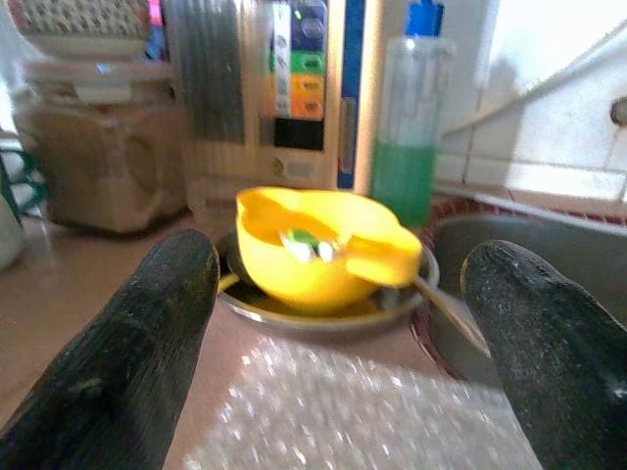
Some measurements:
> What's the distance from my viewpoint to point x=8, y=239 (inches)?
about 11.5 in
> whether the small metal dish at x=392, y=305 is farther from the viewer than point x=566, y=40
nope
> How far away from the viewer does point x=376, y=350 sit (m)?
about 0.229 m
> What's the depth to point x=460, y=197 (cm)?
about 48.4 cm
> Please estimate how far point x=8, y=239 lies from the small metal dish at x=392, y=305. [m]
about 0.284 m
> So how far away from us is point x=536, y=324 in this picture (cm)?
about 7.3 cm
